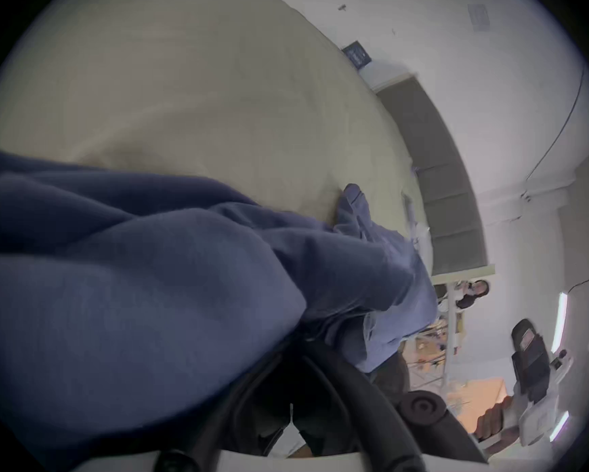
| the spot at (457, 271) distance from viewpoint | 64.4 centimeters |
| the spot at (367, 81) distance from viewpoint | 91.7 centimeters |
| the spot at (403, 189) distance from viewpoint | 52.2 centimeters |
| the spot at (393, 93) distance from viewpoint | 85.1 centimeters |
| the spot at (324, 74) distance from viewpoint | 25.3 centimeters |
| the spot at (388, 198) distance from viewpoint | 34.5 centimeters |
